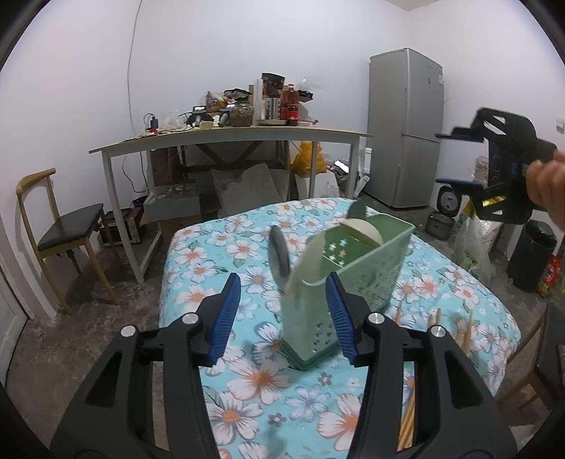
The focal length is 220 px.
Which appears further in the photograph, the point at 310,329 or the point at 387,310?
the point at 387,310

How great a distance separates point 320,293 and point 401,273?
0.28 meters

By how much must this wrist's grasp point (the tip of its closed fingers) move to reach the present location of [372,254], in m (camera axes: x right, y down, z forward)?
(0.084, -0.007, 0.064)

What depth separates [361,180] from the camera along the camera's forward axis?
2.15 m

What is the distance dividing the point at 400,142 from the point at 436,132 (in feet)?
1.75

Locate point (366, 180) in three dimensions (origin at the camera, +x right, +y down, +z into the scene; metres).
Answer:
(0.870, -0.472, 2.147)

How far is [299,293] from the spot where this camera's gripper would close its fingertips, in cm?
4.6

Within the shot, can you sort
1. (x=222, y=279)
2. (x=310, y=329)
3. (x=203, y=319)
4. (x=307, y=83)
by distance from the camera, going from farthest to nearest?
(x=307, y=83) > (x=222, y=279) > (x=310, y=329) > (x=203, y=319)

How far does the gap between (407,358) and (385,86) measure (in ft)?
7.79

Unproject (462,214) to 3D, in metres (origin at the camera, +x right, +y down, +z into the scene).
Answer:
(1.704, -0.097, 1.565)

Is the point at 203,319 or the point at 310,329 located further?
the point at 310,329

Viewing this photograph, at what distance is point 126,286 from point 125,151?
2.330 ft

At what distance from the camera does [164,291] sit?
337 millimetres

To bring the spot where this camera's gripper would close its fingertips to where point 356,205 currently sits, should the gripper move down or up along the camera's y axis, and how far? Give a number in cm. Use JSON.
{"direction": "up", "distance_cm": 5.8}

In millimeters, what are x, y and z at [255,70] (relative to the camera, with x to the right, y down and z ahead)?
(-274, -1458, 1662)

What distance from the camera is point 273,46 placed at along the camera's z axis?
157.7 centimetres

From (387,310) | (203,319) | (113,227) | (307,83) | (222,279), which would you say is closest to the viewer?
(203,319)

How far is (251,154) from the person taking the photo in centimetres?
173.6

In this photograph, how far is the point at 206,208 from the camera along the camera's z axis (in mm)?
1103

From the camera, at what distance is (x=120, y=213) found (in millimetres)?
795

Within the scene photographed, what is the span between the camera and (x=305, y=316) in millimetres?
176

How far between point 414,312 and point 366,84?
247.8 cm

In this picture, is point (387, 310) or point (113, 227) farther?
point (113, 227)

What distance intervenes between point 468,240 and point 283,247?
1436mm

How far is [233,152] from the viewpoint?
1700 millimetres

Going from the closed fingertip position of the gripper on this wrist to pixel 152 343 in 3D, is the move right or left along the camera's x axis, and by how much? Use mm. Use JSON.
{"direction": "left", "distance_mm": 49}

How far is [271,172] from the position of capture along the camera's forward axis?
1.46 meters
